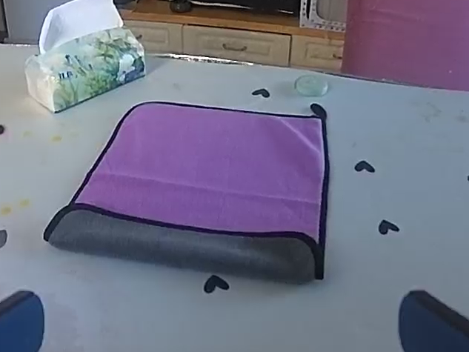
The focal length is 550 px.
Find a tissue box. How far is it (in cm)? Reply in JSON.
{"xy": [92, 64], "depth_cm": 81.8}
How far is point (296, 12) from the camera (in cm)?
236.7
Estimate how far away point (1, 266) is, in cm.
55.9
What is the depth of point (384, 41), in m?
2.003
